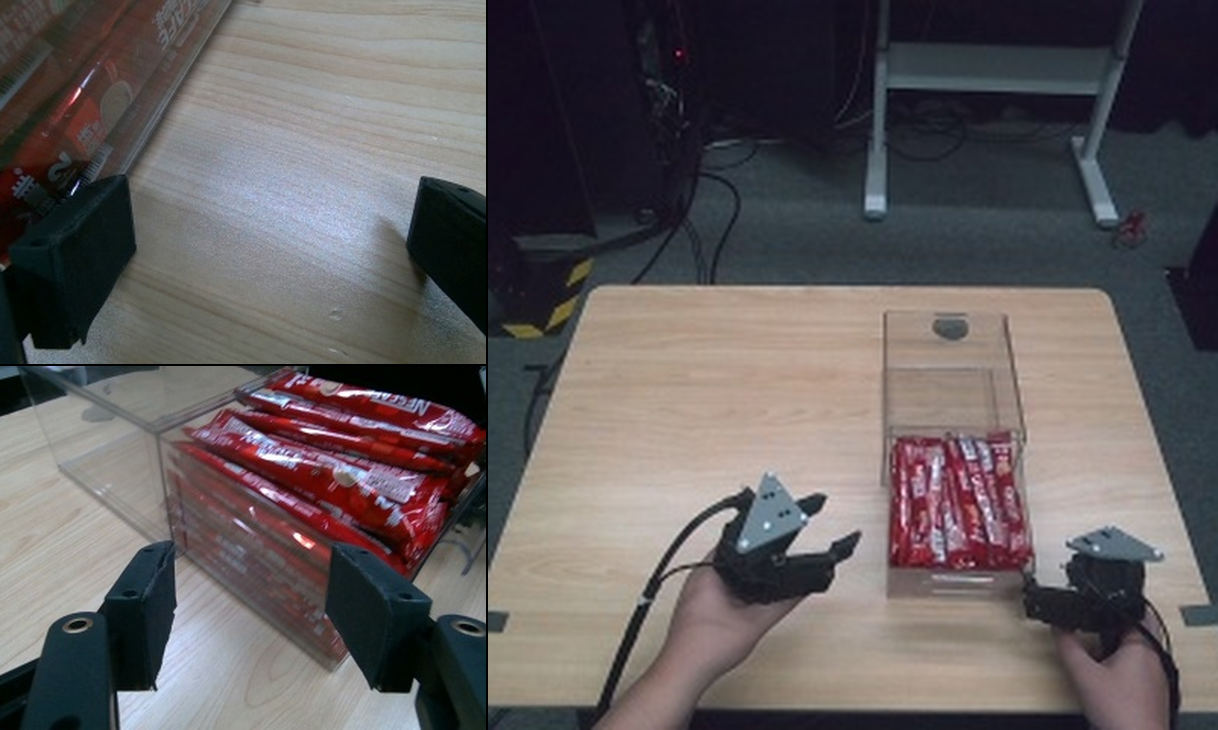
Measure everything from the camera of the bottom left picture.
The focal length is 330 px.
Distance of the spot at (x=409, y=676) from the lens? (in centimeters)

7.7

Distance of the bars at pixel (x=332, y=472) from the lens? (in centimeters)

16.4

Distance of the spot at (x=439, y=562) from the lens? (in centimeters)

27.5

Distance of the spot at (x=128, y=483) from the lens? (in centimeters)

23.8

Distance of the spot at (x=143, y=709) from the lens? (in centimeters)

18.4

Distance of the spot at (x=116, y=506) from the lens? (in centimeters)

28.0

